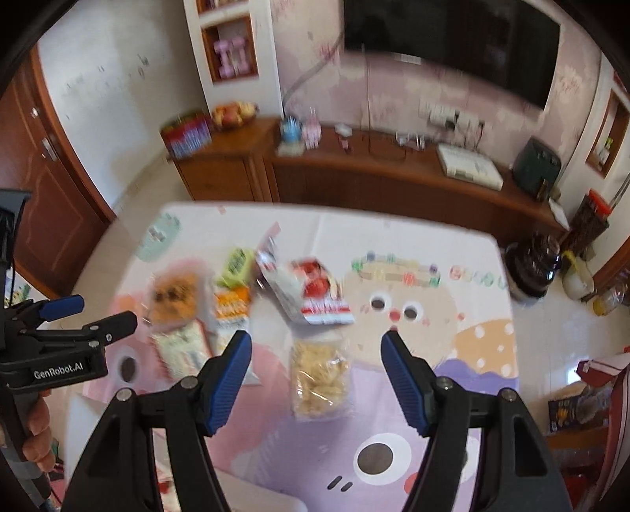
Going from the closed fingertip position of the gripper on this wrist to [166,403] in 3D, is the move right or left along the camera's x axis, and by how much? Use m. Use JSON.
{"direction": "left", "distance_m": 0.051}

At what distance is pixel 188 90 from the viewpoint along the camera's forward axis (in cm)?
180.4

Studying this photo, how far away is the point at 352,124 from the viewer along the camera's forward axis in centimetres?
116.6

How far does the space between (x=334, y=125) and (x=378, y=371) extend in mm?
1324

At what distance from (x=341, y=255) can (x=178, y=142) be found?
3.286 feet

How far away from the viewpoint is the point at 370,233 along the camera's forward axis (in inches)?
14.40

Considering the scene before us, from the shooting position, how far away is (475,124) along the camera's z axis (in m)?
0.91

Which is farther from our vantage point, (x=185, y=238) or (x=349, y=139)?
(x=349, y=139)

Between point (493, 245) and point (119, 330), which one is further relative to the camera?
point (493, 245)

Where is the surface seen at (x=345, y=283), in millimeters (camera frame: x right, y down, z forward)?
(39, 16, 322)

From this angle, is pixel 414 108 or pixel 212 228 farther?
pixel 414 108

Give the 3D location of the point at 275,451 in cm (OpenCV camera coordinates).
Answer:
(-4.6, 20.2, 21.2)

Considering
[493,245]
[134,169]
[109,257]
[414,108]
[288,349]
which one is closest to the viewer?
[288,349]

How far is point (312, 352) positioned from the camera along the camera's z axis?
9.70 inches

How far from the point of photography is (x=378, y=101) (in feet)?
3.30

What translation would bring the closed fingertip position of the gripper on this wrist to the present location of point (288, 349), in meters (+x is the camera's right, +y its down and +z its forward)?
(-0.034, 0.057, 0.149)

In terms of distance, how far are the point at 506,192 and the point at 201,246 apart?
130.4 cm

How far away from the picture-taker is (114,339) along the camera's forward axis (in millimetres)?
119

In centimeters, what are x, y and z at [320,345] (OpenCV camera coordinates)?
(0.5, 8.0, 25.2)

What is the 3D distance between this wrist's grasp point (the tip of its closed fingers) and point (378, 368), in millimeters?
167

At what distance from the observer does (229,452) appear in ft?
0.69

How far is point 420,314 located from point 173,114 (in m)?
2.77

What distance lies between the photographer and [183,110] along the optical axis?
1894 mm

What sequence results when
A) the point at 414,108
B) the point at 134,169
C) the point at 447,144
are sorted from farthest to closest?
1. the point at 134,169
2. the point at 447,144
3. the point at 414,108

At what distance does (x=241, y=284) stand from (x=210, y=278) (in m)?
0.07

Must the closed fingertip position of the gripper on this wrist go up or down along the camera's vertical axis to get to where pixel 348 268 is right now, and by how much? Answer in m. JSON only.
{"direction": "up", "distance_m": 0.040}

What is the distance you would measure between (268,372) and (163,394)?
21.3cm
